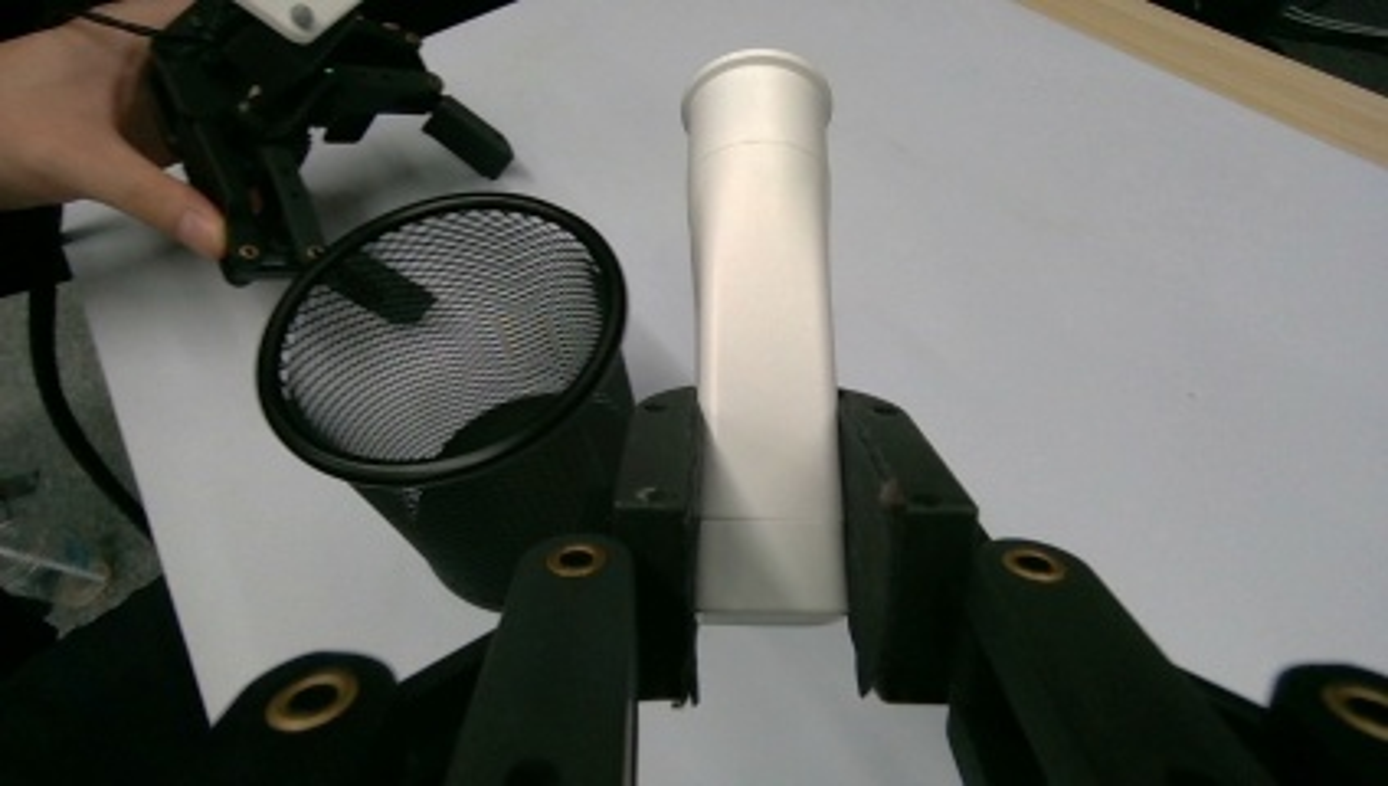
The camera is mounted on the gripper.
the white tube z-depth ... 4in
